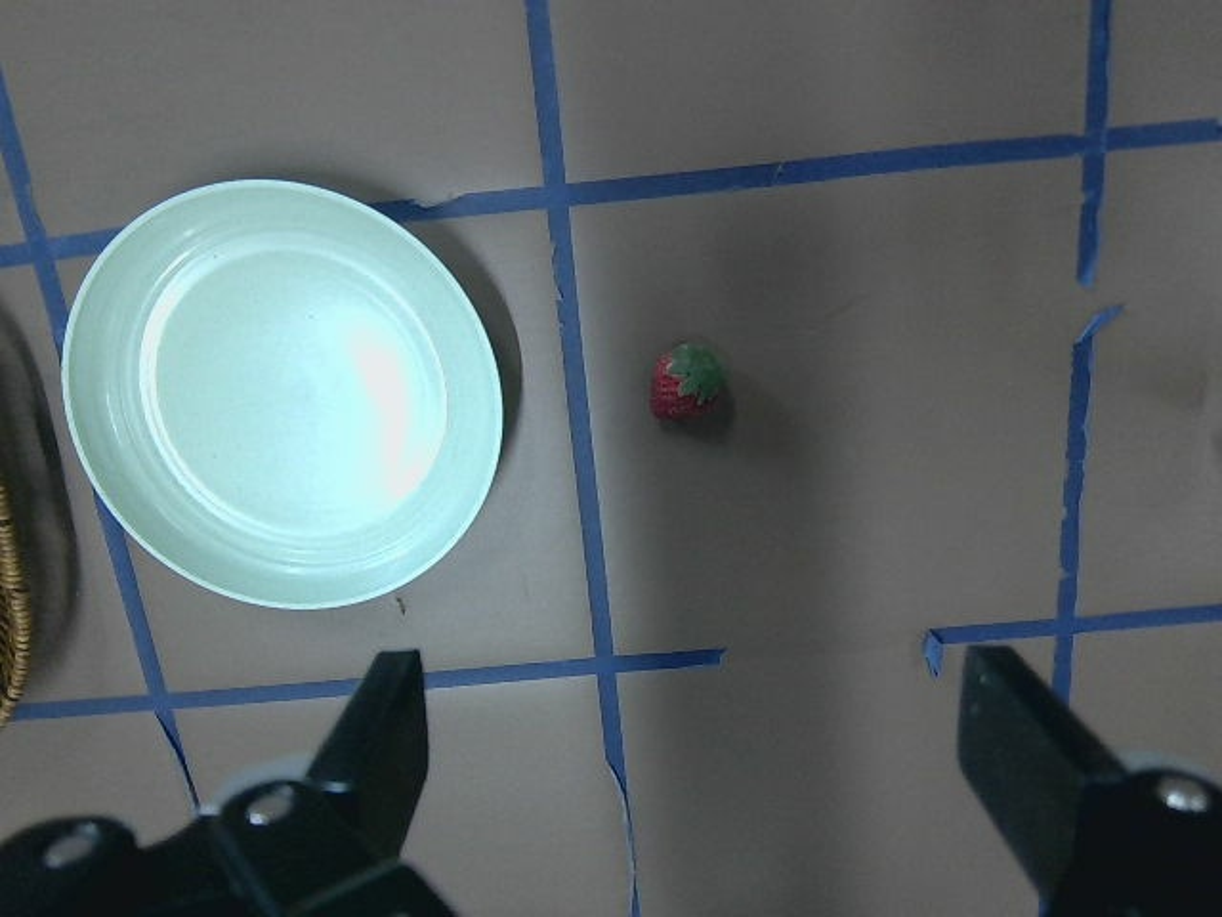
The real width of the plate is roughly 7.6 inches.
Measured across, the small red strawberry comes to 1.3 inches.
From the viewpoint of this photo, the plate is 16.4 inches away.
